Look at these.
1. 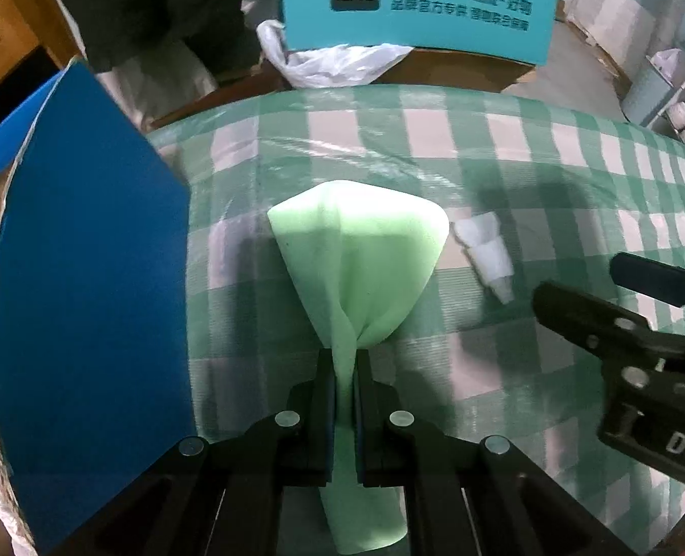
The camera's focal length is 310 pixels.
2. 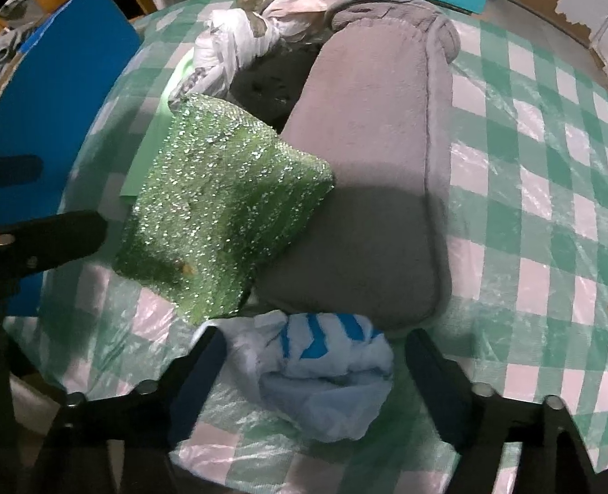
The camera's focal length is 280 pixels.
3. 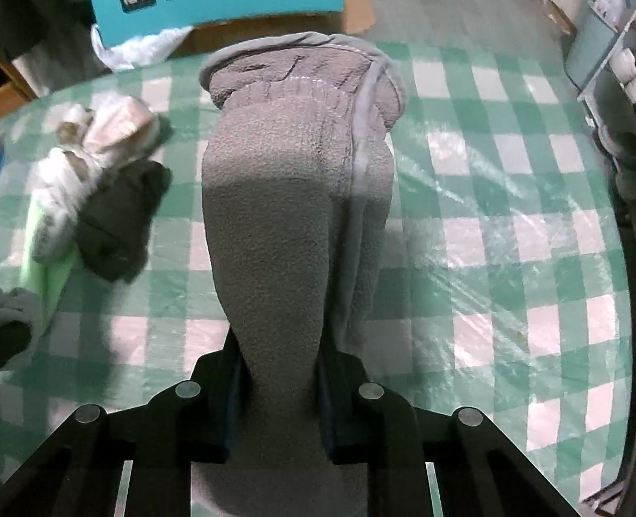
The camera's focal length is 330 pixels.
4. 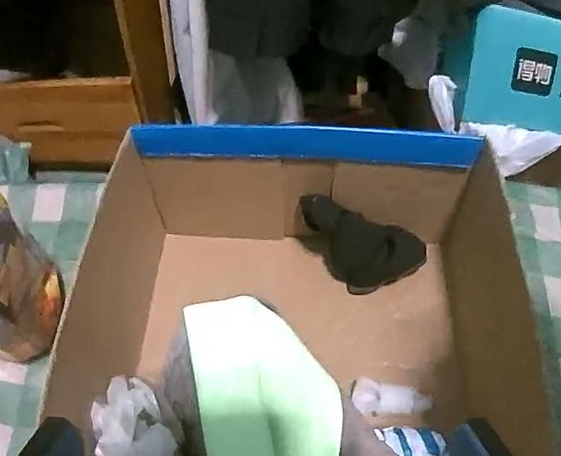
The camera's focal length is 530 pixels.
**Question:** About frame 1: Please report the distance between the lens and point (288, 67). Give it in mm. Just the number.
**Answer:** 276

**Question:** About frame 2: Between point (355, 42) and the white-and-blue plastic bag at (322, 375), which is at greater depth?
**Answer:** point (355, 42)

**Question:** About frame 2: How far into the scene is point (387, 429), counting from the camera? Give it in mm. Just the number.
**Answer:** 118

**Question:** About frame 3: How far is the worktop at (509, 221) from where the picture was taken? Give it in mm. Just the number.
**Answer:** 217

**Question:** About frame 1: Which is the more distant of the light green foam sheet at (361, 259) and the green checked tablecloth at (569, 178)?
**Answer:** green checked tablecloth

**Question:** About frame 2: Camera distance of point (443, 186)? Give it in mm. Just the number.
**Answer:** 139

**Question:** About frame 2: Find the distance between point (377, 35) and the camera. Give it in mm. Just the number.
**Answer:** 119

